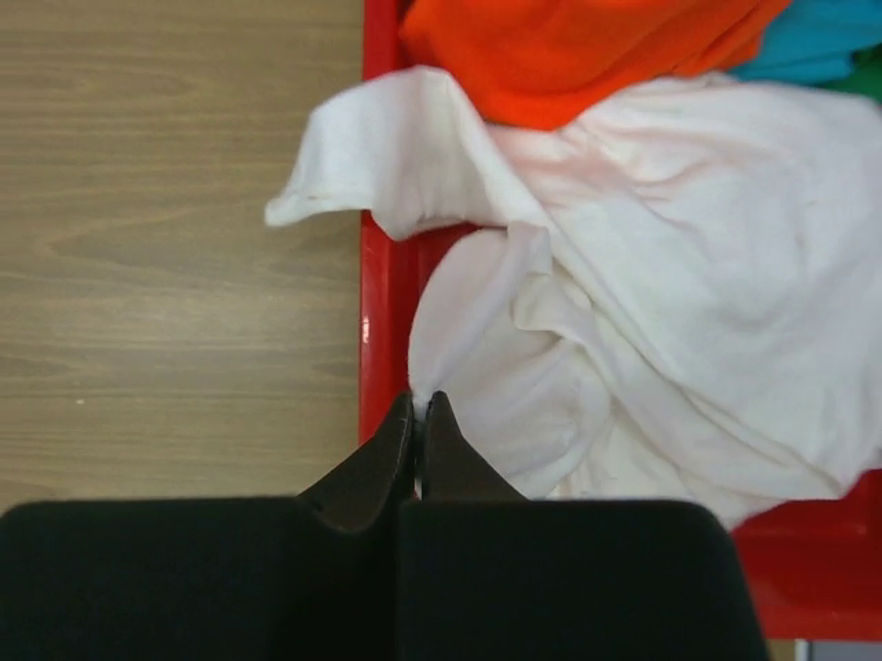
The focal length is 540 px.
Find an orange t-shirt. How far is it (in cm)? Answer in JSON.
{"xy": [531, 61], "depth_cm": 25.0}
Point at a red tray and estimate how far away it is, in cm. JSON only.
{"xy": [809, 554], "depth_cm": 28.2}
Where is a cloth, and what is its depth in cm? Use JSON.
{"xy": [659, 329], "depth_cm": 25.9}
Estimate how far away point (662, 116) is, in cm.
26.4
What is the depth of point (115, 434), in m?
0.315
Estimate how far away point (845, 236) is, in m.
0.249
